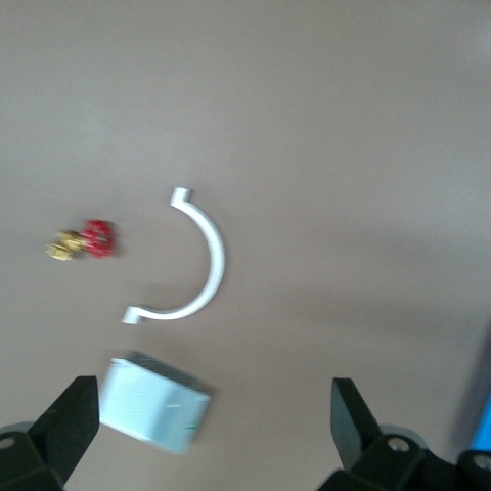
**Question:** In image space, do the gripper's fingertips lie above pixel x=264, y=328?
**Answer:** No.

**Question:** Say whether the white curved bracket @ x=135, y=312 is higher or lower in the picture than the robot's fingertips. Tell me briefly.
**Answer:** The white curved bracket @ x=135, y=312 is higher in the picture.

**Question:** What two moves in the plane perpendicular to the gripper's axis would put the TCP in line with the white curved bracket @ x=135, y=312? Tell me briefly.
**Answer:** It's 13.0 centimeters left and 5.4 centimeters down.

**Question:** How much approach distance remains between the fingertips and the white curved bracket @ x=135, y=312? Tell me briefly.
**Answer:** Around 36.4 centimeters forward.

